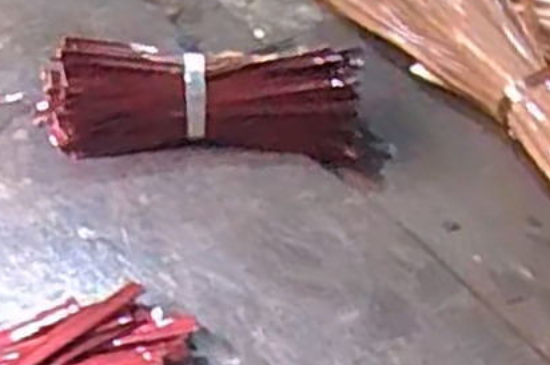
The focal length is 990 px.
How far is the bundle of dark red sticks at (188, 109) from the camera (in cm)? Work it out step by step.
Edge pixels: (43, 95), (358, 109)
Physical size ≈ 25.3 cm
Size in pixels = √((358 − 43)² + (109 − 95)²) = 315 px
Distance from the camera = focal length × physical size / size in pixels = 990 × 25.3 / 315 = 79.5 cm
